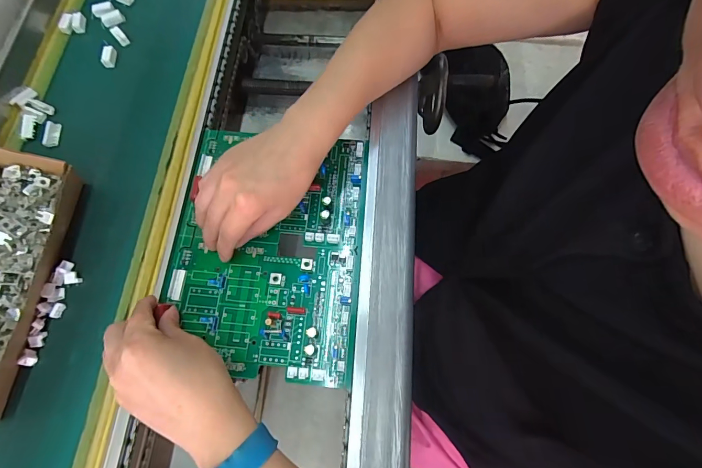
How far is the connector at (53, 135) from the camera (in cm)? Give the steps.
Opposite edges: (54, 122), (49, 148)
Actual size: about 2.8 cm
Apparent size = sqrt((54 - 49)^2 + (148 - 122)^2) = 26 px
Focal length: about 370 px
Distance = focal length * actual size / apparent size = 370 * 2.8 / 26 = 39.8 cm
